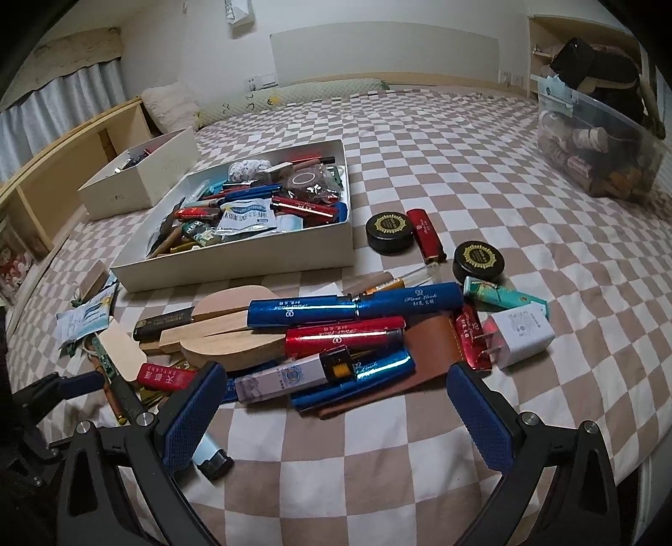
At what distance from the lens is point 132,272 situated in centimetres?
24.0

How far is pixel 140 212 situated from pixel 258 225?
0.443 m

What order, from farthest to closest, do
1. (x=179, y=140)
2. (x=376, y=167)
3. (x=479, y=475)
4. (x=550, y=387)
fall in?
(x=179, y=140)
(x=376, y=167)
(x=550, y=387)
(x=479, y=475)

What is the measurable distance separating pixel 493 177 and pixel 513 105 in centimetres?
90.4

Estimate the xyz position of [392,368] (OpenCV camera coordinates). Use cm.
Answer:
(3.3, 5.0, 15.4)

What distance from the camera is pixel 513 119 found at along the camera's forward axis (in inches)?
23.22

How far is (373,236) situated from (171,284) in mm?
235

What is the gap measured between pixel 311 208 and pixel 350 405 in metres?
0.208

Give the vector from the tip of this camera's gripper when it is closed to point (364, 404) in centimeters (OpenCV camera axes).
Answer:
(1.5, 3.6, 2.3)

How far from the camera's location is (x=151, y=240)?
0.963ft

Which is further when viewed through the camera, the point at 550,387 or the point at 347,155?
the point at 347,155

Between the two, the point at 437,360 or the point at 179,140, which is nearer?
the point at 437,360

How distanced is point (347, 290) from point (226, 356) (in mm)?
106

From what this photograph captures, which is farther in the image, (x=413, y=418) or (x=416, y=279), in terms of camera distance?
(x=416, y=279)

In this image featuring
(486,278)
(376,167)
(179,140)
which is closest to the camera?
(486,278)

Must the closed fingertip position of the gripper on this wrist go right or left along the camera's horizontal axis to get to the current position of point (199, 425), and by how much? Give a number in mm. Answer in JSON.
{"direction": "left", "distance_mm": 53}

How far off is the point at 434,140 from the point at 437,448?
1.831 feet

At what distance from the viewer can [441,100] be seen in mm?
749

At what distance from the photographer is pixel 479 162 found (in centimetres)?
37.5

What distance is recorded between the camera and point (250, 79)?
915 mm

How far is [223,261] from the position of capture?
235mm

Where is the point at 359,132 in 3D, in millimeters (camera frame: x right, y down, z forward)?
(50, -364, 523)

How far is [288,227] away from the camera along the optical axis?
9.85 inches

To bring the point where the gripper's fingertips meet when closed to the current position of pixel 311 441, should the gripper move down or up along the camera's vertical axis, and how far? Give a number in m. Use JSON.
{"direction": "down", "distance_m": 0.057}

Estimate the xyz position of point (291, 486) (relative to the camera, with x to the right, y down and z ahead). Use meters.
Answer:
(-0.027, 0.116, 0.118)

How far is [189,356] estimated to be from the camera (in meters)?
0.167

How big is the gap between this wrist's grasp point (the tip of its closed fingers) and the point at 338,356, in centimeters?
2.3
